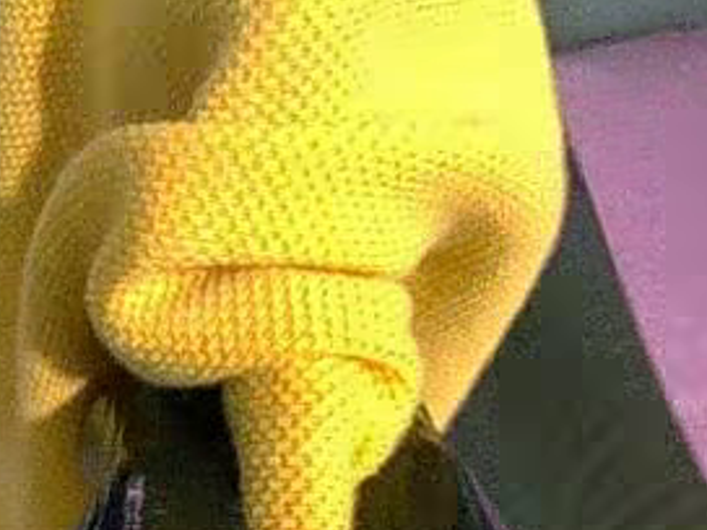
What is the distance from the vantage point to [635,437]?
558 mm

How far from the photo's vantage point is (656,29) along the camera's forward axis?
2.338 feet

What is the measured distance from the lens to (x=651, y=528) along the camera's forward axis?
0.551 metres

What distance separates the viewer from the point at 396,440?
7.4 cm

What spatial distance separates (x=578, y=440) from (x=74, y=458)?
54.1 centimetres

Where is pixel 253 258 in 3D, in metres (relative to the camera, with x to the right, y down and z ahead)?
(-0.007, 0.000, 0.068)

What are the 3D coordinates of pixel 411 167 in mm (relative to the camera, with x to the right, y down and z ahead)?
(4, -7, 74)

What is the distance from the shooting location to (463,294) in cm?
9.2

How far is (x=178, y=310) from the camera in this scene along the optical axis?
6.8cm

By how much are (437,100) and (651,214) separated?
529 mm

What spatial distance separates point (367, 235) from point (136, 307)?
0.64 inches

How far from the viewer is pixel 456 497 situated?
0.228ft

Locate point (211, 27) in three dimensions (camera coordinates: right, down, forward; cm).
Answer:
(-1.0, -1.7, 7.6)

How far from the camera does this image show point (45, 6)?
0.099 meters

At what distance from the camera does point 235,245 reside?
67 millimetres
